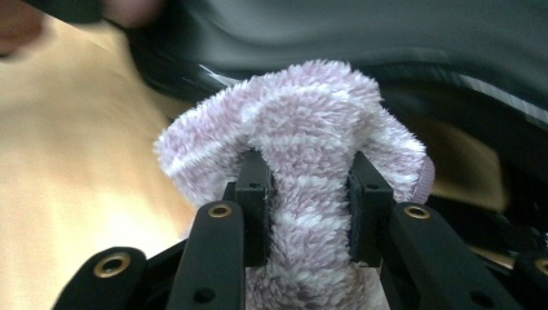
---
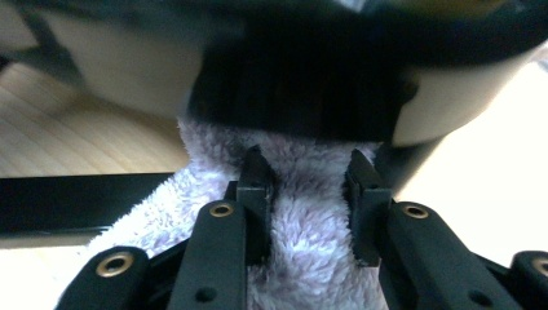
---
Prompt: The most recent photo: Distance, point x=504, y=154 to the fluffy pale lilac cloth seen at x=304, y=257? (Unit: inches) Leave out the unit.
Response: 5.8

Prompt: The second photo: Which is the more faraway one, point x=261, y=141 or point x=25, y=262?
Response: point x=25, y=262

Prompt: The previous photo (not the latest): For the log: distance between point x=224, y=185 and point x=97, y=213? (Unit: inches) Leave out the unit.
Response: 5.3

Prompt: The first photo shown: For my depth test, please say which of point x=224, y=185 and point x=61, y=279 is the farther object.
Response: point x=61, y=279

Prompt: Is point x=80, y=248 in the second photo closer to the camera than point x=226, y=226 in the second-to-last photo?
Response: no

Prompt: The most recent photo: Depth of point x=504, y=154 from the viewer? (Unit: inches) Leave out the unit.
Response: 6.2

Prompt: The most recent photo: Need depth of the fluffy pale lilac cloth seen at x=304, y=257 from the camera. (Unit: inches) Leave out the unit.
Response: 3.1

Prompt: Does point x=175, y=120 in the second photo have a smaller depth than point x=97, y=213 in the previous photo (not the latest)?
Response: yes

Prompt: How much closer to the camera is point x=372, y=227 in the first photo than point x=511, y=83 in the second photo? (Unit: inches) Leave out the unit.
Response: 4.6

